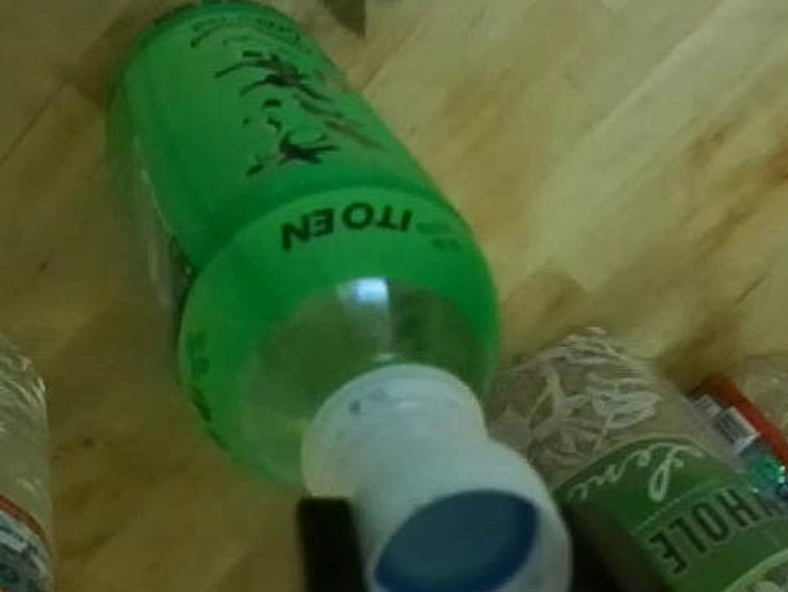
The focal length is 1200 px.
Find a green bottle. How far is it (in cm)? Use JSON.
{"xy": [321, 275], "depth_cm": 21.0}
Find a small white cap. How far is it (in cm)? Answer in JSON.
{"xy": [465, 540], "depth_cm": 17.0}
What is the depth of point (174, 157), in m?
0.267
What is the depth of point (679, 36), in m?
0.373
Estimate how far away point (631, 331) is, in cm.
43.1
